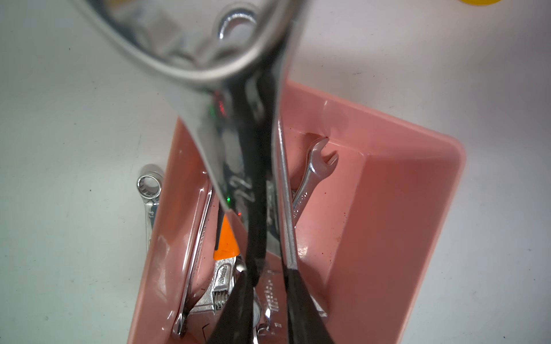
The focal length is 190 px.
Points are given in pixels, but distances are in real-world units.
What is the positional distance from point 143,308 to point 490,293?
1.138 feet

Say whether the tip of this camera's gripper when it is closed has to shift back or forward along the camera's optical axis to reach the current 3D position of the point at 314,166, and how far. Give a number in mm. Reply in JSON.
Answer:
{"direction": "forward", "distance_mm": 87}

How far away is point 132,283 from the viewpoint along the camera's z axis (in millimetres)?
191

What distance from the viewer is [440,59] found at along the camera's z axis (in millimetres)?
189

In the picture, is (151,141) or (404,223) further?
(151,141)

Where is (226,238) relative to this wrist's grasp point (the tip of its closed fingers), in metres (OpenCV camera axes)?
(-0.041, 0.007, 0.076)

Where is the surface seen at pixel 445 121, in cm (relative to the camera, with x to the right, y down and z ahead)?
(17.5, -4.6, 19.4)

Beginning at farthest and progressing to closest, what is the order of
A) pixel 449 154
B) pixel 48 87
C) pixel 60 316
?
pixel 60 316
pixel 48 87
pixel 449 154

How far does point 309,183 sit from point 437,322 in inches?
8.46

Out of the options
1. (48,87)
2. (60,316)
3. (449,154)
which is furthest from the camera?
(60,316)

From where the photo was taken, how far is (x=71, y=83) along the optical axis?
0.559 ft

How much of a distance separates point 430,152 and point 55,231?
32.3 cm

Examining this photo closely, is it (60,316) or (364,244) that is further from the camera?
(60,316)

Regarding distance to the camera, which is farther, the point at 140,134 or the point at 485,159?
the point at 485,159

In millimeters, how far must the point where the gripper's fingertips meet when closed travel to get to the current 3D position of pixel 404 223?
107

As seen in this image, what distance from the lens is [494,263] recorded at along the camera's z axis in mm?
213

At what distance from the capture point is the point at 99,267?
188 millimetres

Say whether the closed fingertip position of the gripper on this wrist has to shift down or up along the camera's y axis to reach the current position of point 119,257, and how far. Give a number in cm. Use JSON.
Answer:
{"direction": "down", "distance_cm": 3.0}

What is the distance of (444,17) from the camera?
186mm

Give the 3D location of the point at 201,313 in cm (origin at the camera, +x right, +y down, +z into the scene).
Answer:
(-6.8, 12.9, 18.4)

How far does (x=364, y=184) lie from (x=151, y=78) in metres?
0.216

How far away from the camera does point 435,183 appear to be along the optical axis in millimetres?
125

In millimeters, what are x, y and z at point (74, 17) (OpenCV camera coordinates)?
(-173, -125, 168)

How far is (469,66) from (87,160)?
37.7 cm

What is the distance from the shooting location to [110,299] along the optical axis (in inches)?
7.55

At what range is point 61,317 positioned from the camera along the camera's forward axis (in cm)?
19.1

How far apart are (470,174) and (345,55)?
175mm
